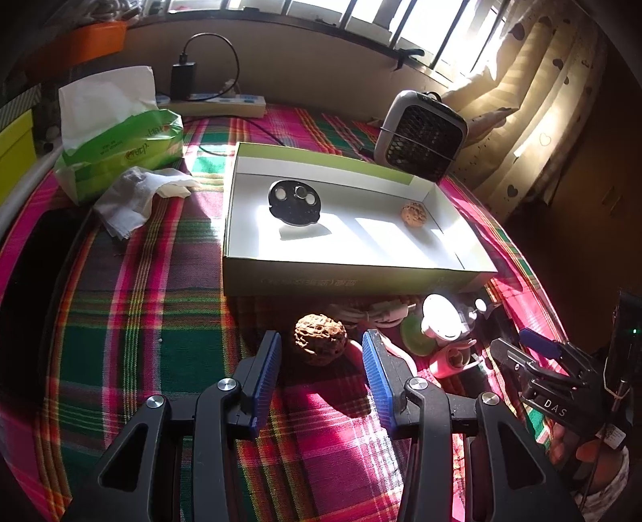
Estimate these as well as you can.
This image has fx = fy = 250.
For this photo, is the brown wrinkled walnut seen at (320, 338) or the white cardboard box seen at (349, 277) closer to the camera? the brown wrinkled walnut
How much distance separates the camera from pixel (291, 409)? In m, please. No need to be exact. 0.11 m
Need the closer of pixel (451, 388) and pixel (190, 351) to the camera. pixel (190, 351)
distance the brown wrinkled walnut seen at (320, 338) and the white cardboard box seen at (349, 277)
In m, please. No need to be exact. 0.05 m
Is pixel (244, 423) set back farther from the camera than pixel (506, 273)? no
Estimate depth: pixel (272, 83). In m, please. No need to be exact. 0.45 m
